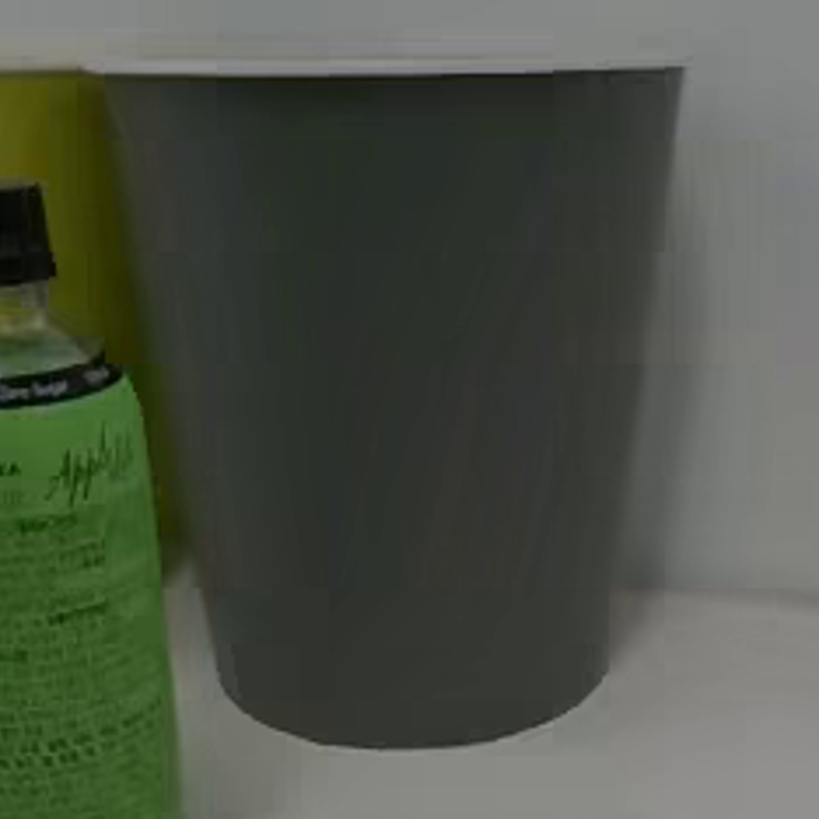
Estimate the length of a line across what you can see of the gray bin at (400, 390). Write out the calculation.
Actual span: about 16.0 cm
Opposite edges: (168, 408), (633, 405)
Span in the image = sqrt((633 - 168)^2 + (408 - 405)^2) = 465 px
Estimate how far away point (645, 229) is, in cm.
45.4
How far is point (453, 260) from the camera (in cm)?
41.0
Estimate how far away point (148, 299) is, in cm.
45.8
